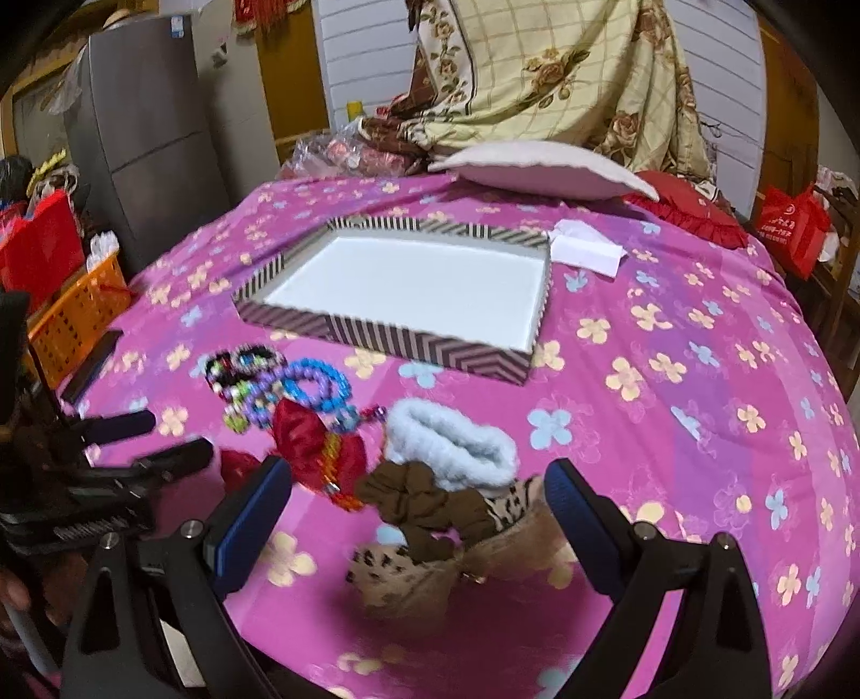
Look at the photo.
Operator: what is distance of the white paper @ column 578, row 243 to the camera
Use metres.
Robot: The white paper @ column 578, row 243 sits about 0.395 metres away.
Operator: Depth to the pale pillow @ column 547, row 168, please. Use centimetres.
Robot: The camera is 47.0 centimetres from the pale pillow @ column 547, row 168.
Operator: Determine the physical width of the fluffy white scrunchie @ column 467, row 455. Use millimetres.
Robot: Probably around 42 millimetres.
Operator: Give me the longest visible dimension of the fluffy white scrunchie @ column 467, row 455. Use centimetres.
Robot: Best guess, 8.1 centimetres.
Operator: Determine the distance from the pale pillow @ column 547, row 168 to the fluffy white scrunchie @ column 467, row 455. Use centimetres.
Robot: Around 53.9 centimetres.
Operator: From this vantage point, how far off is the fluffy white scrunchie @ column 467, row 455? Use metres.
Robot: The fluffy white scrunchie @ column 467, row 455 sits about 0.171 metres away.
